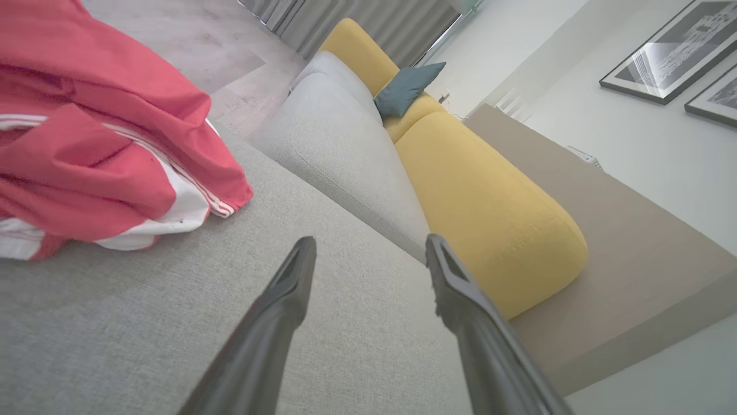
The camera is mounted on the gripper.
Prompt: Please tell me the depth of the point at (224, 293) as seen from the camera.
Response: 0.218m

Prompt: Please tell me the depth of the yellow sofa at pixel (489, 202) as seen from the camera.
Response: 0.870m

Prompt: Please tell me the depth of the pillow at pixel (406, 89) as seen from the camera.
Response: 1.824m

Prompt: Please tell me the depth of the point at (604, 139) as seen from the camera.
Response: 1.343m

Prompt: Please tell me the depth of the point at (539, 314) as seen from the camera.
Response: 0.876m

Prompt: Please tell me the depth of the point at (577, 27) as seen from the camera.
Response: 1.639m

